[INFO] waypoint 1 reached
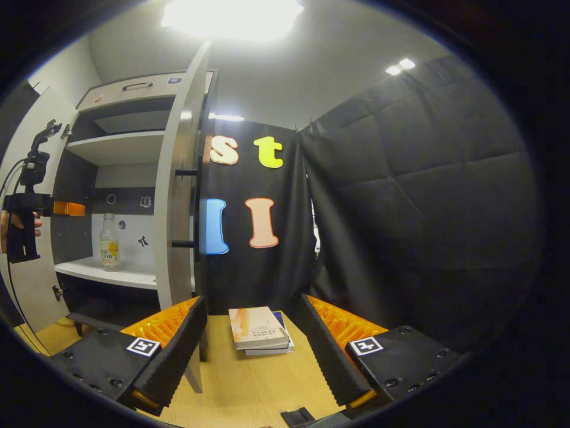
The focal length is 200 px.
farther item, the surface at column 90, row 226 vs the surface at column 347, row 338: the surface at column 90, row 226
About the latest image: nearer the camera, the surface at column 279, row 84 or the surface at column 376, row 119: the surface at column 376, row 119
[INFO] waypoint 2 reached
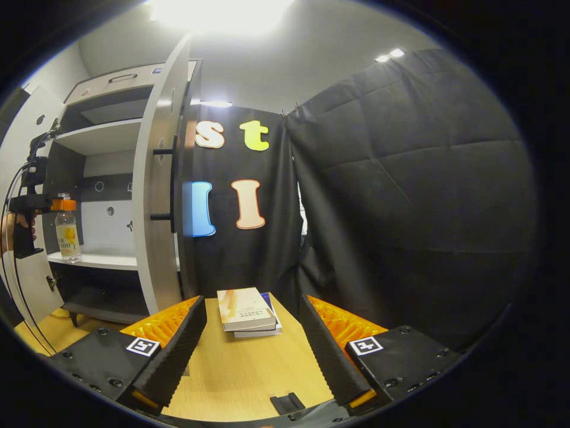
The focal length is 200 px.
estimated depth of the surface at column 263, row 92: 46.9 inches
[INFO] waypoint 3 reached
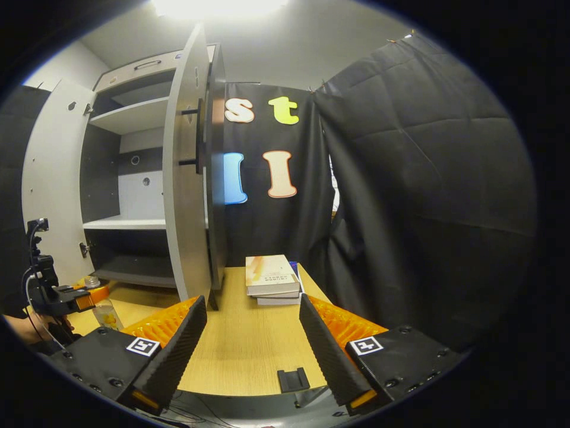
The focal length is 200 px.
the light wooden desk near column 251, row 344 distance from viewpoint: 15.0 inches
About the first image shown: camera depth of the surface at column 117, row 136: 14.3 inches
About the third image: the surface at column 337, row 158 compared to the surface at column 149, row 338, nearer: the surface at column 149, row 338
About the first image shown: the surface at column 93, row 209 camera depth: 19.0 inches
